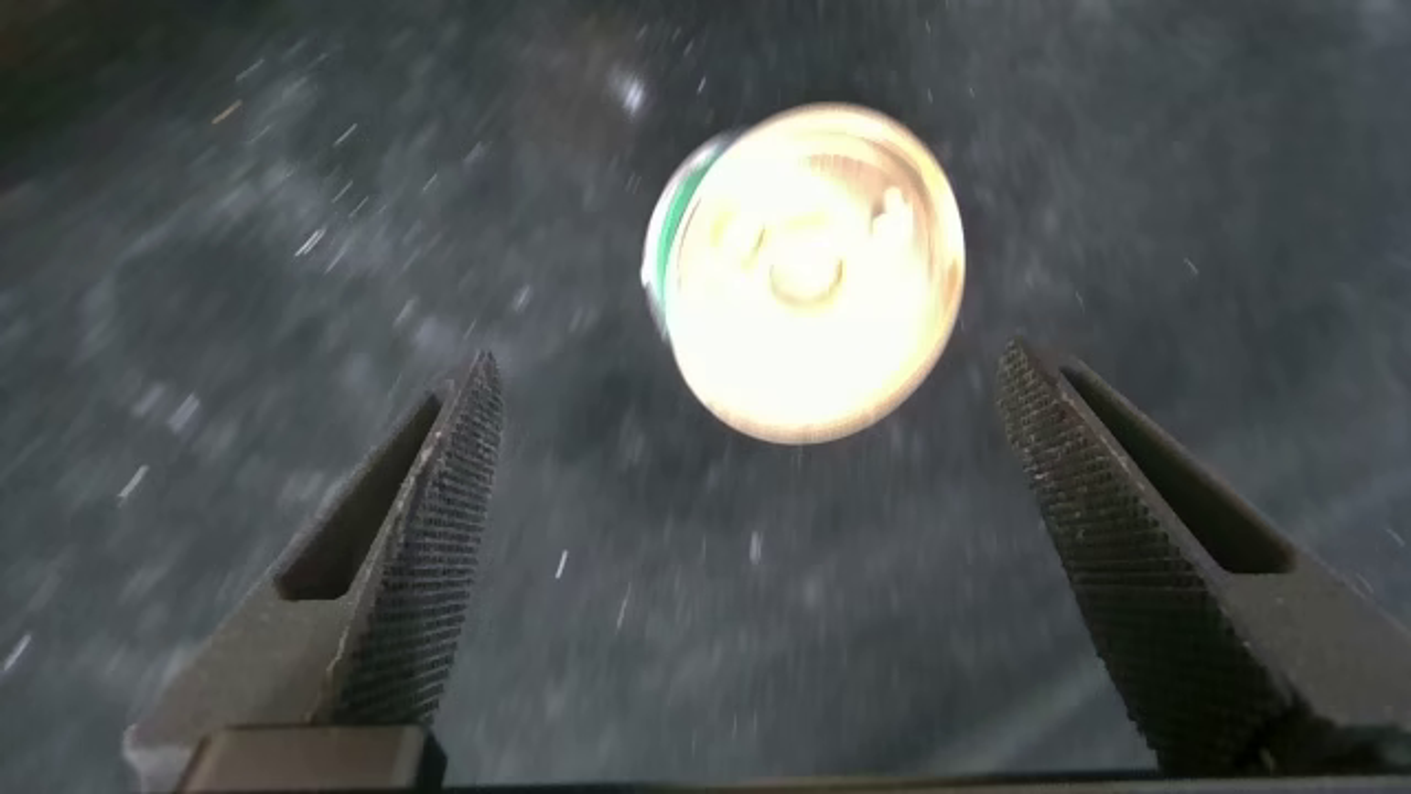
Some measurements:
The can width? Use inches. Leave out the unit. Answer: 2.6
